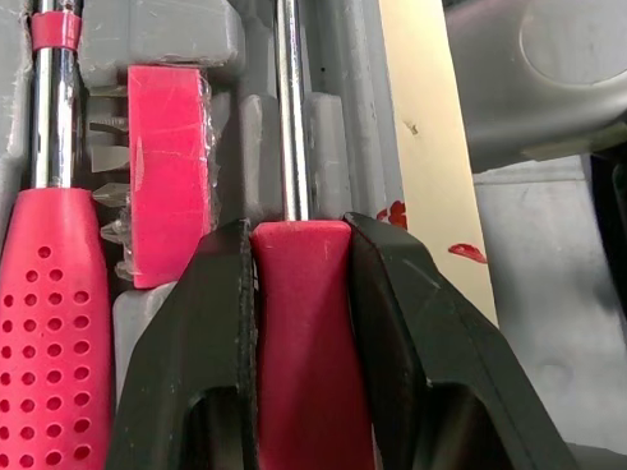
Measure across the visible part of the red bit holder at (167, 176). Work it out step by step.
Real size ≈ 1.5 cm
Opposite edges: (130, 177), (209, 175)
Size in the image = √((209 - 130)² + (177 - 175)²) = 79 px
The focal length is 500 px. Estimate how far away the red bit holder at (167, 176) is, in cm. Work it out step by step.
Depth = focal length × real size / size in the image = 500 × 1.5 / 79 = 9.5 cm
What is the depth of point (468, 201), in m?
0.125
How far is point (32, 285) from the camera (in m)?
0.090
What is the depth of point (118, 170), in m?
0.106
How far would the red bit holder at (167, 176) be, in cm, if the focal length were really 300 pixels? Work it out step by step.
Depth = focal length × real size / size in the image = 300 × 1.5 / 79 = 5.7 cm
